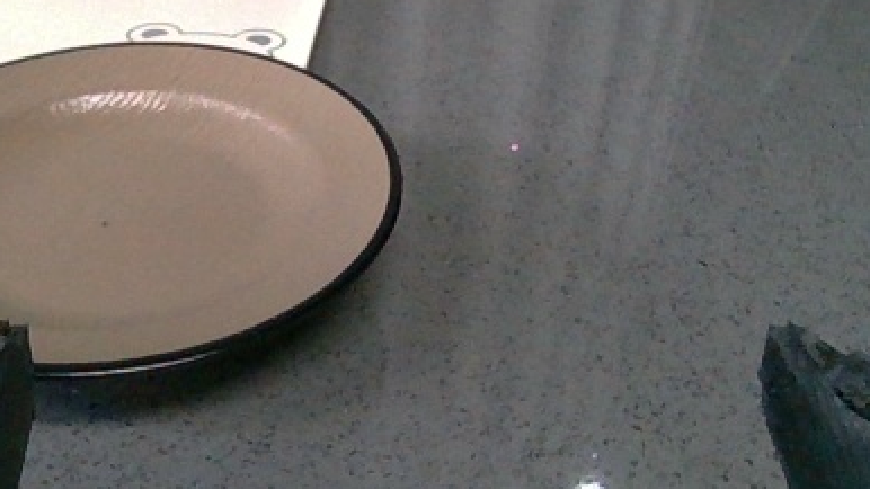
range to the brown plate at [100, 197] from gripper tips (centimetres) = 30.2
